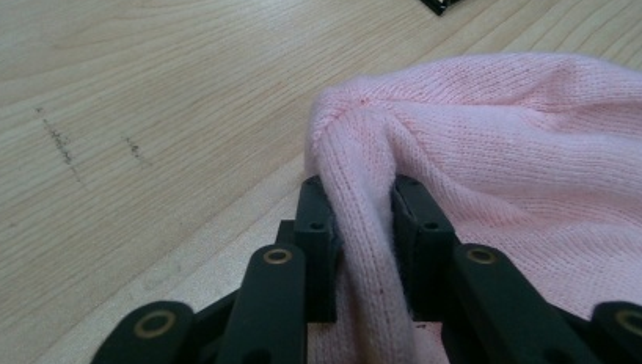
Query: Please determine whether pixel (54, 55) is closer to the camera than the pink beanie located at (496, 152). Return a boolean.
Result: false
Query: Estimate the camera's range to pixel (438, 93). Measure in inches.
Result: approx. 4.7 in
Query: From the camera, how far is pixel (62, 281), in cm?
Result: approx. 11.2 cm
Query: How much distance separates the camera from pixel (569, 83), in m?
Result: approx. 0.116 m
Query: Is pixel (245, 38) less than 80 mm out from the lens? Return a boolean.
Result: false
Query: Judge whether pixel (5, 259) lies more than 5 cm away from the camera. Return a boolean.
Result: true
